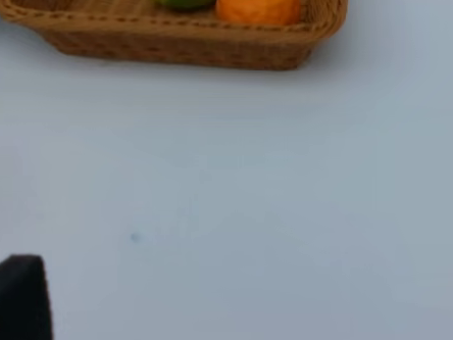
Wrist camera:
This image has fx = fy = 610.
the tan basket at (173, 46) lateral position vs fingertips = 3.2 inches to the left.
the tan basket at (173, 46) forward offset from the fingertips along the gripper's pointing direction = 16.5 inches.
